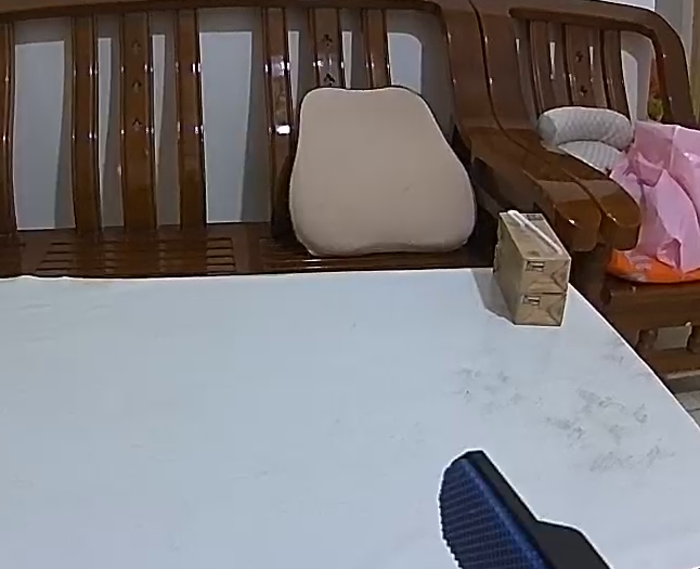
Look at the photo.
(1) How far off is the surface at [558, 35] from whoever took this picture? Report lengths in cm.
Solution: about 165 cm
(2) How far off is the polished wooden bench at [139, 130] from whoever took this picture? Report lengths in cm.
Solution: about 145 cm
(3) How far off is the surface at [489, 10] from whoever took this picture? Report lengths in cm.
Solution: about 154 cm
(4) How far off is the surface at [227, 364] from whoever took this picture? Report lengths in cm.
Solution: about 59 cm
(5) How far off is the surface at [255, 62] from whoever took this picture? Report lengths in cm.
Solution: about 155 cm
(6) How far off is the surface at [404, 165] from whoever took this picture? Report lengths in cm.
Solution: about 142 cm
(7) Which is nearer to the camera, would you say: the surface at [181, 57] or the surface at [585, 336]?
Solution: the surface at [585, 336]
